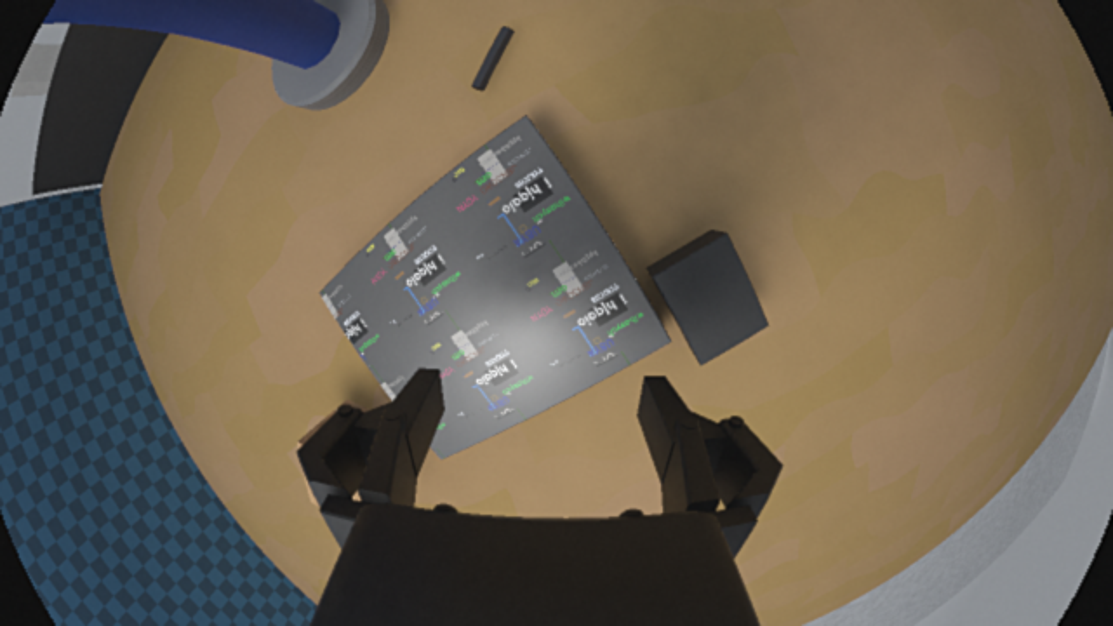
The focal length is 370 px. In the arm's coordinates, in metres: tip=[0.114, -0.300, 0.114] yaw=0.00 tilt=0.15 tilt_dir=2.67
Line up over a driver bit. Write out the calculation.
Driver bit: pixel (493, 58)
Spot straight below the gripper: (558, 341)
Offset right in the picture ≈ -0.042 m
Offset up in the picture ≈ 0.144 m
Picture right, in the arm's axes = (cos(yaw), sin(yaw)) = (cos(0.00), sin(0.00)) = (1.000, 0.000)
Picture up, in the arm's axes = (-sin(yaw), cos(yaw)) = (0.000, 1.000)
Move = offset right · picture right + offset up · picture up = -0.042 · (1.000, 0.000) + 0.144 · (0.000, 1.000) = (-0.042, 0.144) m
Target = tip + move = (0.114, -0.300) + (-0.042, 0.144) = (0.072, -0.156) m
Length of the move = √((-0.042)² + 0.144²) = 0.150 m
Lined up before moving (within 0.02 m)? 0.150 ≥ 0.02, so no
